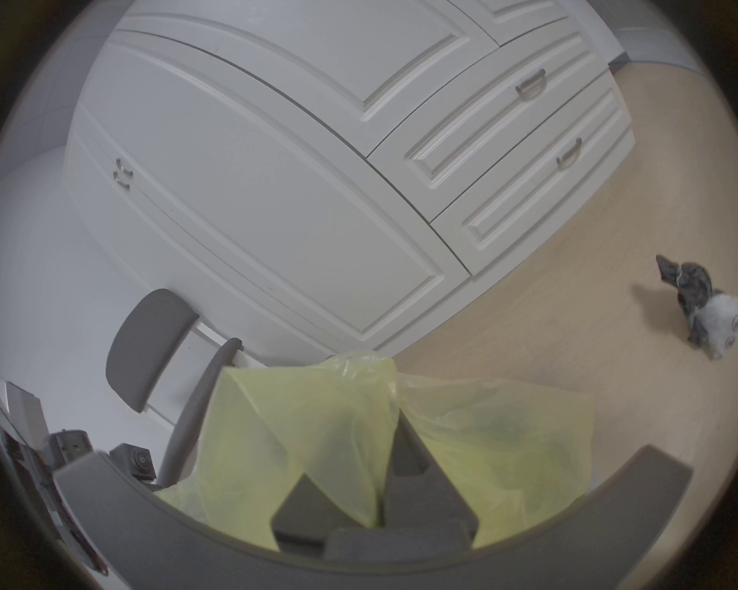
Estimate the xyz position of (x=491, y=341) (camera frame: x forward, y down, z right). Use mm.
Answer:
(409, 105, 281)

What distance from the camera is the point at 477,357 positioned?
1.360 ft

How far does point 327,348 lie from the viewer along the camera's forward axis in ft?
2.016

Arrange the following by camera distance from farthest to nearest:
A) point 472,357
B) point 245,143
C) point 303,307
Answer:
point 303,307 > point 472,357 > point 245,143

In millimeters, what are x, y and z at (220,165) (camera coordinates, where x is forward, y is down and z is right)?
(315, -280, -319)

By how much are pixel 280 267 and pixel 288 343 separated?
26.6 cm

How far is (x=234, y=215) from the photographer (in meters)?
0.379

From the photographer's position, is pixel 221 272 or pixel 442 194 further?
pixel 221 272

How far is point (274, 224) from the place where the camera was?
0.397 meters

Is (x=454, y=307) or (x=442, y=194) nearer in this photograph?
(x=442, y=194)

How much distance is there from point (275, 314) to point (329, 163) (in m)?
0.413

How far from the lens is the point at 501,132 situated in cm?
27.7

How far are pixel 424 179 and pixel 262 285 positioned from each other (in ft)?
1.487

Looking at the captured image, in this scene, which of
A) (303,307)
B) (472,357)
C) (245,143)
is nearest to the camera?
(245,143)

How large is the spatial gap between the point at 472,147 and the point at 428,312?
40.9 cm

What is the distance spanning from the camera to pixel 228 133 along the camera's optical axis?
11.01 inches

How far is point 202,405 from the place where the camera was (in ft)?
0.694

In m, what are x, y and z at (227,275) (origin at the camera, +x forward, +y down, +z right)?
(0.465, -0.054, -0.381)

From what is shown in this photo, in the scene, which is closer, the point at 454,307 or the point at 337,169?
the point at 337,169

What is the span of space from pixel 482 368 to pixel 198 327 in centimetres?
80.9

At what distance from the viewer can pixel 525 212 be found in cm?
36.8

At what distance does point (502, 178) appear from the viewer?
0.331 meters

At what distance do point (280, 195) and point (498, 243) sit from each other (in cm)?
49.9
